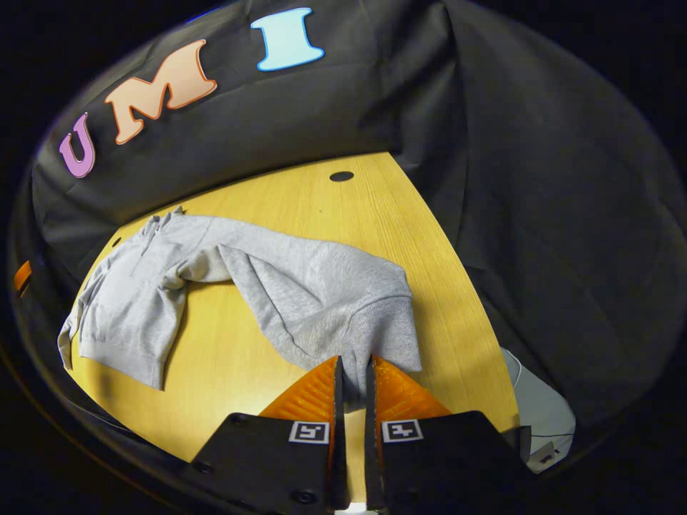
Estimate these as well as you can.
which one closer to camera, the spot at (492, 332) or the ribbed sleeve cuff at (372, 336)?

Closer: the ribbed sleeve cuff at (372, 336)

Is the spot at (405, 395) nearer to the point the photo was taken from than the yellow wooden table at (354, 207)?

yes

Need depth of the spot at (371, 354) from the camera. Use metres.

Looks like 0.131 m.

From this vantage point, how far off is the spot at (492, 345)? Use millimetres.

199 mm.

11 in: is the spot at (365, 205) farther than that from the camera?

yes

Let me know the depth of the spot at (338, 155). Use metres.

It's 0.580 m away.

